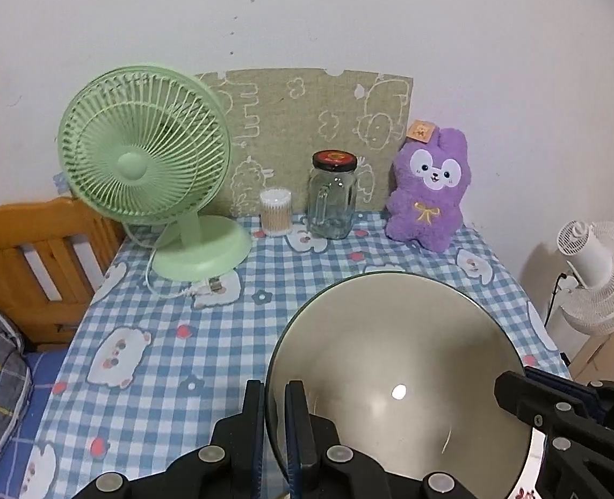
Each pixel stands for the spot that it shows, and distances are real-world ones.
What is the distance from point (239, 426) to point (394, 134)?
580mm

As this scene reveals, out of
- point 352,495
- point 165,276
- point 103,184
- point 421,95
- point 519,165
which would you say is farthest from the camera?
point 519,165

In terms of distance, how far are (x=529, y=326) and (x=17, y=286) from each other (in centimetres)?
110.7

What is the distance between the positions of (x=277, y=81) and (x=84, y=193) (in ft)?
1.121

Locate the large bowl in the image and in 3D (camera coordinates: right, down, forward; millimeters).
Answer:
(397, 390), at (52, 76, 166)

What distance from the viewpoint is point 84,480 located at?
0.707 feet

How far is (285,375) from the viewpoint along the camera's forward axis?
129 mm

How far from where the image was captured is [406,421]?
6.20 inches

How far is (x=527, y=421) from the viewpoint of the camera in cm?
10.8

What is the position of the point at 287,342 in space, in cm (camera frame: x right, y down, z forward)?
(-0.8, 3.9, 13.5)

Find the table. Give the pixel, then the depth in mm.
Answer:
[182,358], 360 mm

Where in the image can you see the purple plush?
(427, 192)

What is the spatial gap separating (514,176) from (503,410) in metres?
0.668

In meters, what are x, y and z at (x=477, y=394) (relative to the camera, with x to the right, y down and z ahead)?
(0.093, 0.072, 0.147)

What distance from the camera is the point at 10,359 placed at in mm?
557

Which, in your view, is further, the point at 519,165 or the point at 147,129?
the point at 519,165

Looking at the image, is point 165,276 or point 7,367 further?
point 7,367

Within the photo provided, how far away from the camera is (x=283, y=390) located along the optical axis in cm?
12.3

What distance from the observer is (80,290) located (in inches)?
25.52

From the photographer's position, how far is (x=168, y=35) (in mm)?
419
